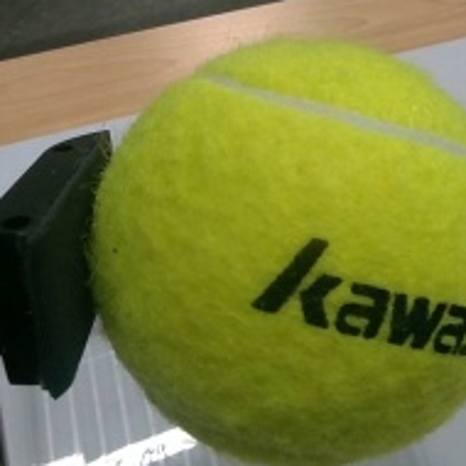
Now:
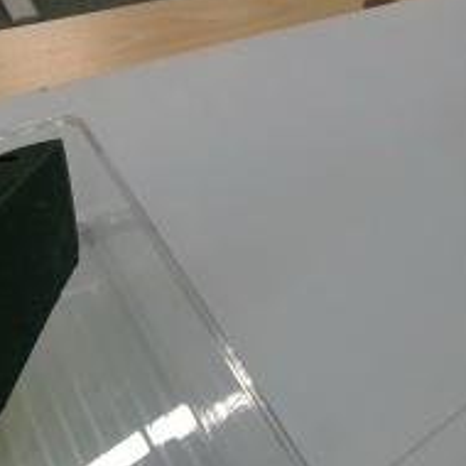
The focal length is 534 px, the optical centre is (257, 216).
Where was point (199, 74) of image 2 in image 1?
[453, 73]
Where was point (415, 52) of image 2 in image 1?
out of view
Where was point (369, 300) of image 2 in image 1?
out of view
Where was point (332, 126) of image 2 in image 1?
out of view
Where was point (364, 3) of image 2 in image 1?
out of view
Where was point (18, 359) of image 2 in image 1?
on the gripper
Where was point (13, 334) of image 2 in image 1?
on the gripper
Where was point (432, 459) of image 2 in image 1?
out of view
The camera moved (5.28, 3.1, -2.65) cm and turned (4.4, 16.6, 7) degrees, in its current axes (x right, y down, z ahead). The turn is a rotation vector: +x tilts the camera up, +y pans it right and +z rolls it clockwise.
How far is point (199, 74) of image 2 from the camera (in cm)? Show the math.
Match in image 1: (453, 73)
Lens distortion: small
Corrected for the turn = (453, 73) rotated by (-4.4, -16.6, -7) degrees = (274, 111)
Parallax in x = 274 - 199 = 75 px
Pixels from centre = 274 - 257 = 17 px
Depth = (focal length · move right - pixels from centre · move ahead) / parallax = (534 · 5.28 - 17 · (-2.65)) / 75 = (2819.52 - (-45.05)) / 75 = 2864.57 / 75 = 38.2 cm
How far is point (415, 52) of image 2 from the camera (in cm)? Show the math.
Match in image 1: out of view, so can't triangulate
Depth ≈ 44.6 cm
